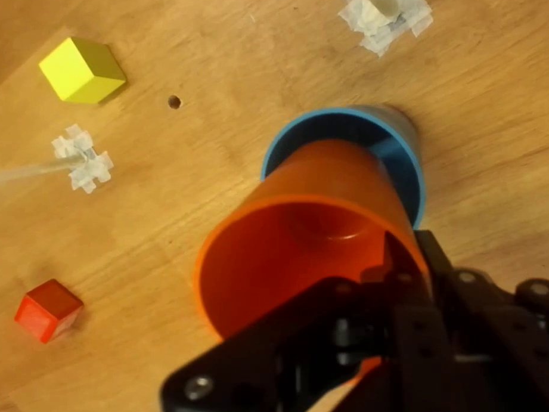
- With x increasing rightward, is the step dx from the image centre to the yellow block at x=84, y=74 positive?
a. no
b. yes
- a
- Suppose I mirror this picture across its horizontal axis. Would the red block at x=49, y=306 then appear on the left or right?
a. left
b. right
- a
